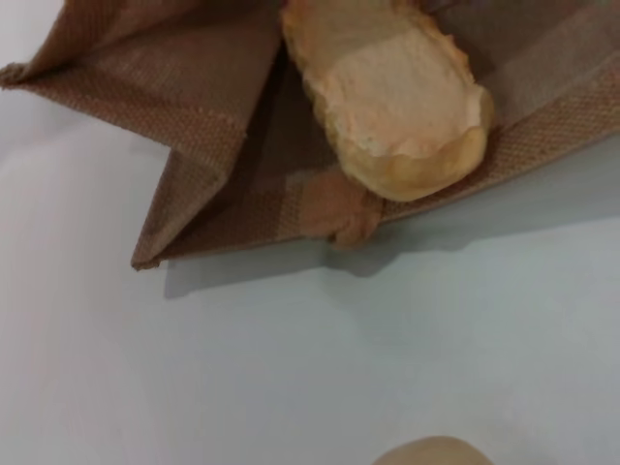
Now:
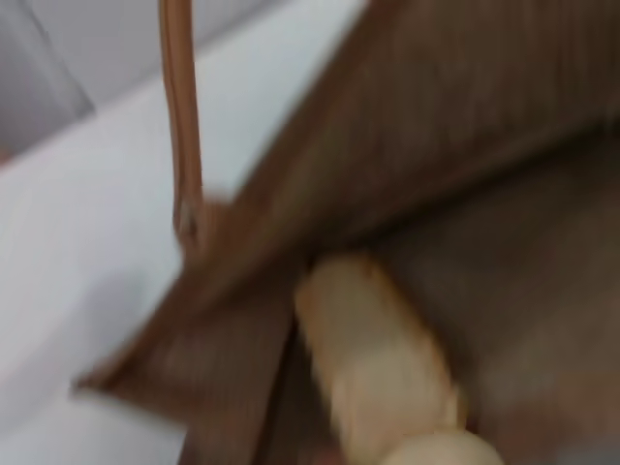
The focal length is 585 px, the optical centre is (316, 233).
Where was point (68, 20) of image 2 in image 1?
out of view
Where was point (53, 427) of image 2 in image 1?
[15, 180]
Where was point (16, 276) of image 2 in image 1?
out of view
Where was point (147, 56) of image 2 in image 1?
out of view
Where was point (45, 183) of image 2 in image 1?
out of view
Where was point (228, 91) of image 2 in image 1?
out of view
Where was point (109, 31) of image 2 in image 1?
out of view
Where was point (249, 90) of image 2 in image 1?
out of view
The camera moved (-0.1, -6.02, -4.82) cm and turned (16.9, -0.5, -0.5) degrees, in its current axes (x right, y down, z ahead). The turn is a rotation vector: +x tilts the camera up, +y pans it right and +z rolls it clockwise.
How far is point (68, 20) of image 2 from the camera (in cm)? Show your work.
In image 1: out of view, so can't triangulate
Depth by eye ~ 75.6 cm
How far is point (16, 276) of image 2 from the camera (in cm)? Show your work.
In image 1: out of view, so can't triangulate
Depth by eye ~ 55.2 cm
